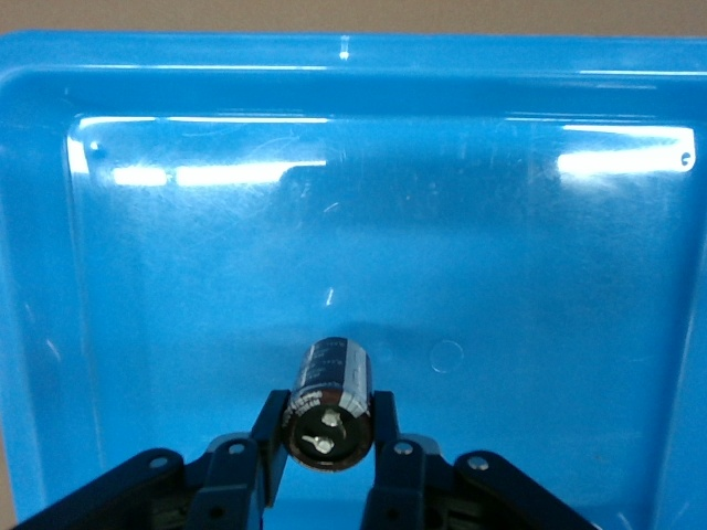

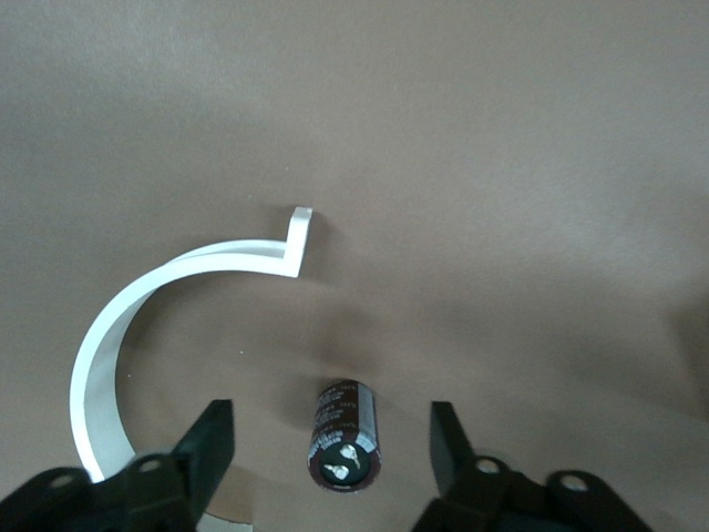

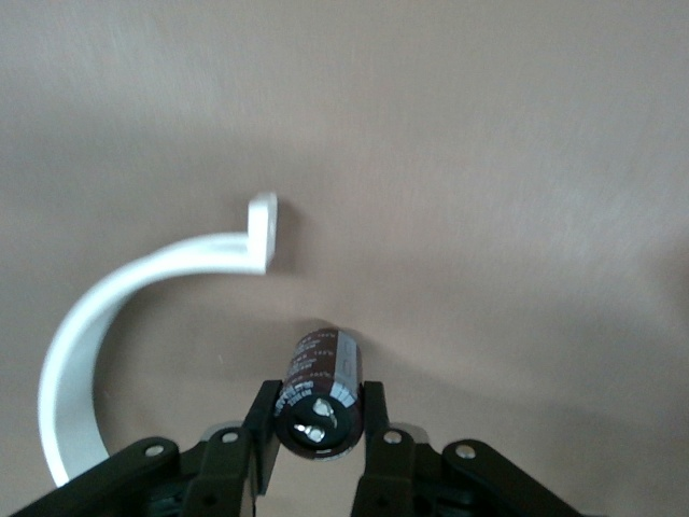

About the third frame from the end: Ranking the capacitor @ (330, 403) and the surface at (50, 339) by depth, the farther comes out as the surface at (50, 339).
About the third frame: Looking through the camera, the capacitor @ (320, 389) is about 13 centimeters away.
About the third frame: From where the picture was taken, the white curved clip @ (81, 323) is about 16 centimeters away.
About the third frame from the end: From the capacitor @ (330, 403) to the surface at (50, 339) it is 14 centimeters.
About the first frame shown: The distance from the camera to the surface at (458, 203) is 19 centimeters.
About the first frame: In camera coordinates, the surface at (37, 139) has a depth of 17 centimeters.
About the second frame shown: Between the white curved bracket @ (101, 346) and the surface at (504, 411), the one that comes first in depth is the white curved bracket @ (101, 346).
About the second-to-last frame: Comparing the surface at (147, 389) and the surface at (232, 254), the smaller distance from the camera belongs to the surface at (232, 254).
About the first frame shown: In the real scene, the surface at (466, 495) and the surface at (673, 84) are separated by 16 centimeters, point to point.
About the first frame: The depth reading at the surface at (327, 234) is 19 centimeters.
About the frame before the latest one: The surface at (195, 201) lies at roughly 19 centimeters from the camera.
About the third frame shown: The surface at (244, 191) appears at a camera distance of 17 centimeters.
